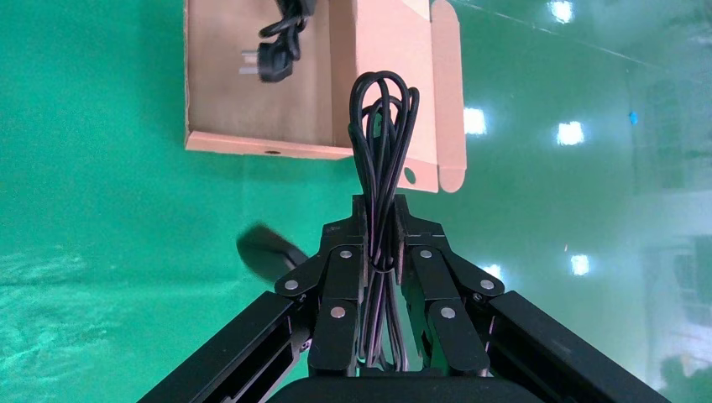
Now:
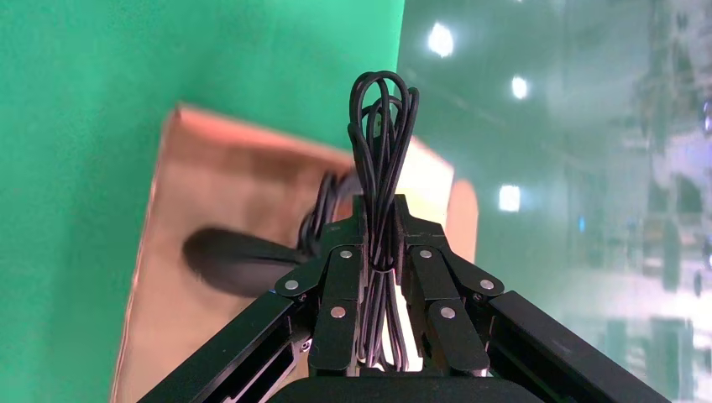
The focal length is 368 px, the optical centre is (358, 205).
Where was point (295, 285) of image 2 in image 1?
on the gripper
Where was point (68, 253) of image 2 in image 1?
[153, 18]
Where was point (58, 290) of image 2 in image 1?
[151, 40]
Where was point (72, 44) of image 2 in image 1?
out of view
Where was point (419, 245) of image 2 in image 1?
on the gripper
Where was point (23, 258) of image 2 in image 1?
[129, 17]
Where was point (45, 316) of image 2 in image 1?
[147, 56]
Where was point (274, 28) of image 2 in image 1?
out of view
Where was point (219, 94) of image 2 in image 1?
out of view
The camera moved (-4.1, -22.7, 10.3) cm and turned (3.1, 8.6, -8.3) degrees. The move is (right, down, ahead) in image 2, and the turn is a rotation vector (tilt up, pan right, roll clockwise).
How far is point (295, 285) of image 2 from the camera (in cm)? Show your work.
Same point in image 1: it moves with the camera, so can't triangulate
Estimated depth ≈ 10.4 cm
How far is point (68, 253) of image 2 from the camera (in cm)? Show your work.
Same point in image 1: (153, 18)
Lens distortion: small
Corrected for the turn = (153, 18) rotated by (-3.1, -8.6, 8.3) degrees = (112, -7)
Shift in y = -7 - 253 = -260 px
Pixels from centre = -7 - 205 = -212 px
Depth = (focal length · move down - pixels from centre · move ahead) / shift = (368 · (-22.7) - (-212) · 10.3) / (-260) = (-8353.6 - (-2183.6)) / (-260) = -6170 / (-260) = 23.7 cm
